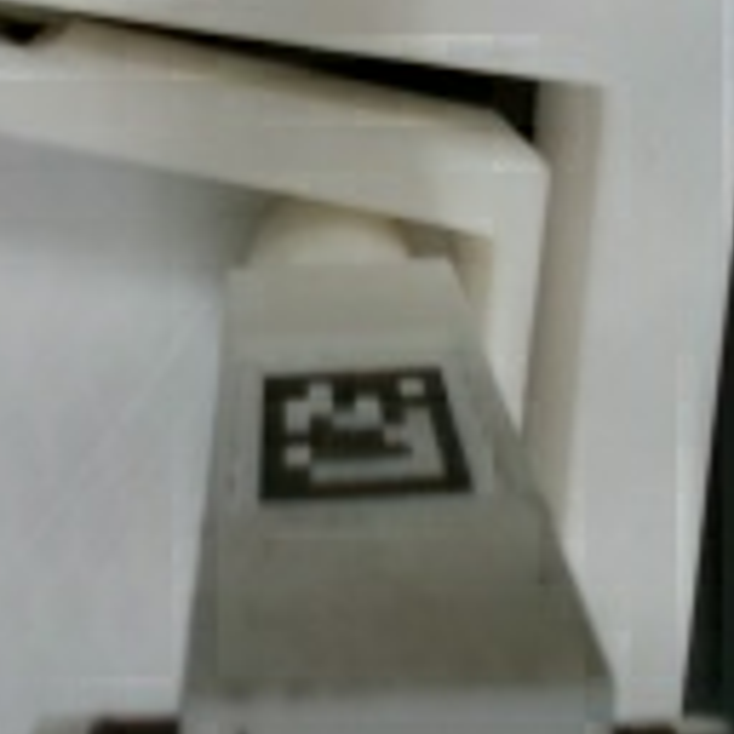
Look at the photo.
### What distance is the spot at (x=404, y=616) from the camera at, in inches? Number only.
2.7

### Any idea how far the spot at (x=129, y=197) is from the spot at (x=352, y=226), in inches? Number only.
1.6

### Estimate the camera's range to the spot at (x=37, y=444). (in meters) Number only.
0.150

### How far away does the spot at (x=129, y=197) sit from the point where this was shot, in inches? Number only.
5.7

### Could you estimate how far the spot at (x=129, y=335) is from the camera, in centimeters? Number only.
14.9

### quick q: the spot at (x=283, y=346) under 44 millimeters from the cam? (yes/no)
no

